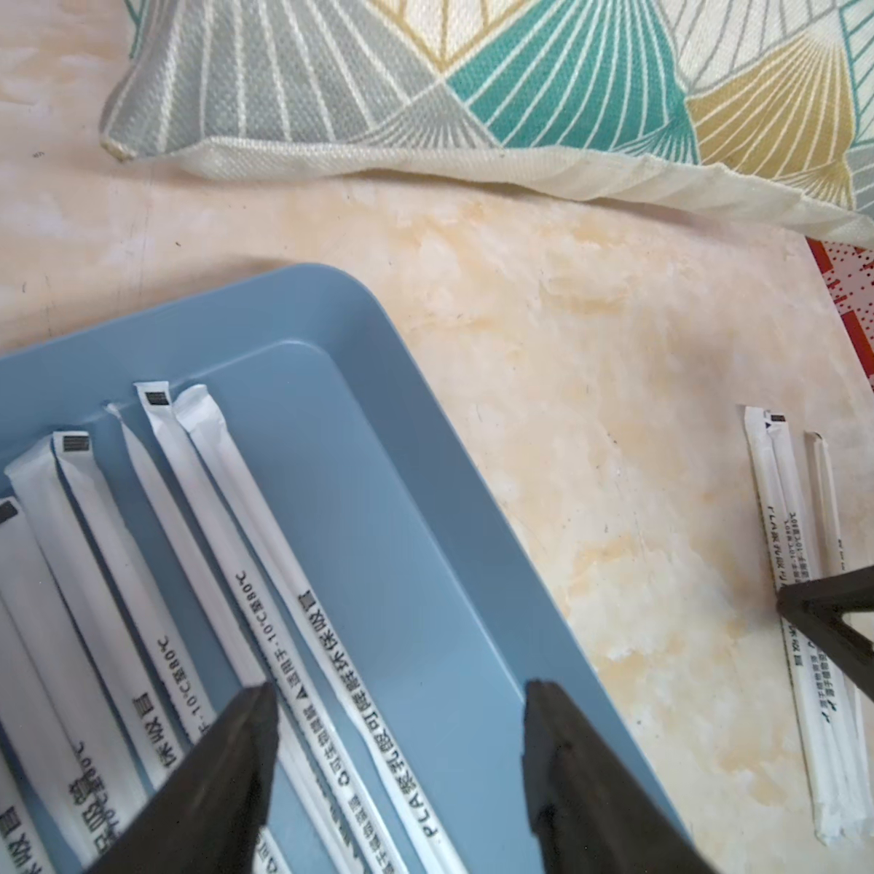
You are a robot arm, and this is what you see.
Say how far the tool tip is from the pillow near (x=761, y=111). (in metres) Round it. approx 0.27 metres
